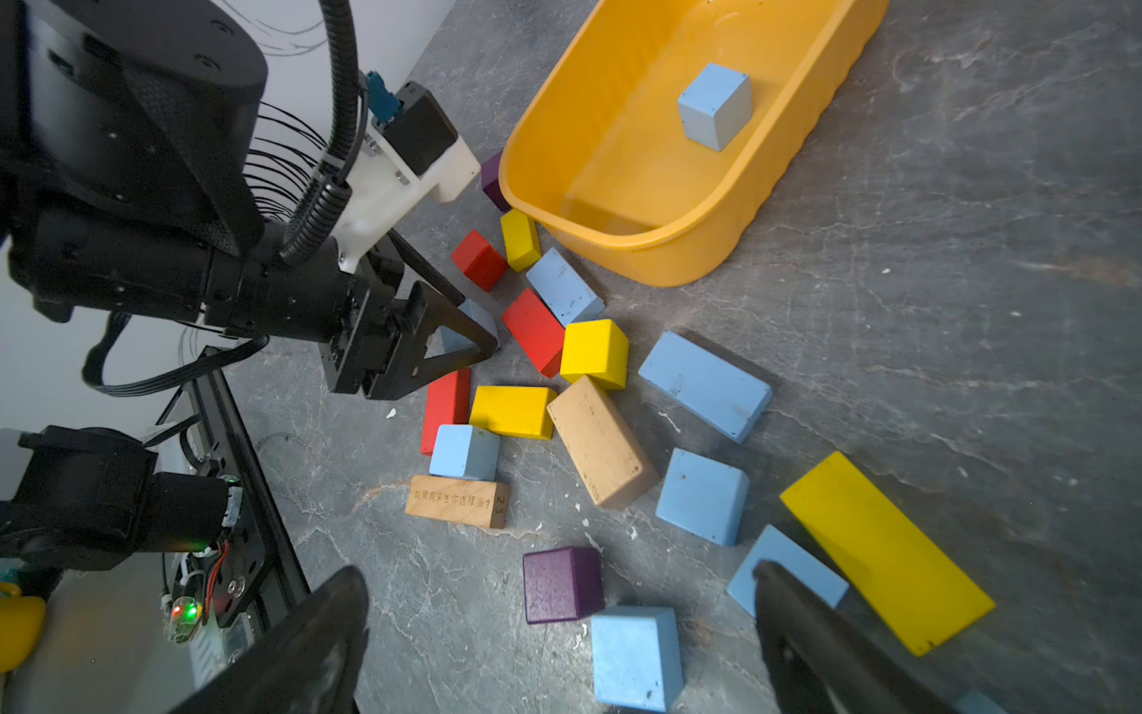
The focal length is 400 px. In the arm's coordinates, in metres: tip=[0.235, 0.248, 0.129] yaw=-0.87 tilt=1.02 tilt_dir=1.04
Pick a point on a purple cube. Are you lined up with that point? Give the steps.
Purple cube: pixel (561, 573)
Where the gripper would land if lowered straight down: (682, 577)
Offset right in the image ≈ -0.050 m
Offset up in the image ≈ 0.001 m
Image right, in the arm's axes = (cos(yaw), sin(yaw)) = (cos(-0.87), sin(-0.87)) = (0.645, -0.764)
Image up, in the arm's axes = (-sin(yaw), cos(yaw)) = (0.764, 0.645)
Move = offset right × image right + offset up × image up = -0.050 × (0.645, -0.764) + 0.001 × (0.764, 0.645) = (-0.031, 0.039) m
Target = tip + move = (0.235, 0.248) + (-0.031, 0.039) = (0.204, 0.287) m
Length of the move = √((-0.031)² + 0.039²) = 0.050 m
Lined up (within 0.02 m)? 0.050 ≥ 0.02, so no
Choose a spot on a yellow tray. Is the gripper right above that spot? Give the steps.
Yellow tray: pixel (648, 202)
Where the gripper would land if lowered straight down: (682, 577)
Offset right in the image ≈ 0.007 m, after correcting for the viewing angle (in raw pixels, the point is left of the landing spot)
Offset up in the image ≈ 0.214 m
Image right, in the arm's axes = (cos(yaw), sin(yaw)) = (cos(-0.87), sin(-0.87)) = (0.645, -0.764)
Image up, in the arm's axes = (-sin(yaw), cos(yaw)) = (0.764, 0.645)
Move = offset right × image right + offset up × image up = 0.007 × (0.645, -0.764) + 0.214 × (0.764, 0.645) = (0.168, 0.133) m
Target = tip + move = (0.235, 0.248) + (0.168, 0.133) = (0.403, 0.381) m
Length of the move = √(0.168² + 0.133²) = 0.214 m
Lined up (within 0.02 m)? 0.214 ≥ 0.02, so no
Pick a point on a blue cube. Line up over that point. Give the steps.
Blue cube: pixel (703, 487)
Where the gripper would land if lowered straight down: (682, 577)
Offset right in the image ≈ 0.021 m
Offset up in the image ≈ 0.032 m
Image right, in the arm's axes = (cos(yaw), sin(yaw)) = (cos(-0.87), sin(-0.87)) = (0.645, -0.764)
Image up, in the arm's axes = (-sin(yaw), cos(yaw)) = (0.764, 0.645)
Move = offset right × image right + offset up × image up = 0.021 × (0.645, -0.764) + 0.032 × (0.764, 0.645) = (0.038, 0.005) m
Target = tip + move = (0.235, 0.248) + (0.038, 0.005) = (0.273, 0.253) m
Length of the move = √(0.038² + 0.005²) = 0.038 m
Lined up already (within 0.02 m)? 0.038 ≥ 0.02, so no
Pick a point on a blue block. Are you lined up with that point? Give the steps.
Blue block: pixel (711, 388)
Where the gripper would land if lowered straight down: (682, 577)
Offset right in the image ≈ 0.028 m
Offset up in the image ≈ 0.078 m
Image right, in the arm's axes = (cos(yaw), sin(yaw)) = (cos(-0.87), sin(-0.87)) = (0.645, -0.764)
Image up, in the arm's axes = (-sin(yaw), cos(yaw)) = (0.764, 0.645)
Move = offset right × image right + offset up × image up = 0.028 × (0.645, -0.764) + 0.078 × (0.764, 0.645) = (0.078, 0.029) m
Target = tip + move = (0.235, 0.248) + (0.078, 0.029) = (0.313, 0.277) m
Length of the move = √(0.078² + 0.029²) = 0.083 m
Lined up (within 0.02 m)? 0.083 ≥ 0.02, so no
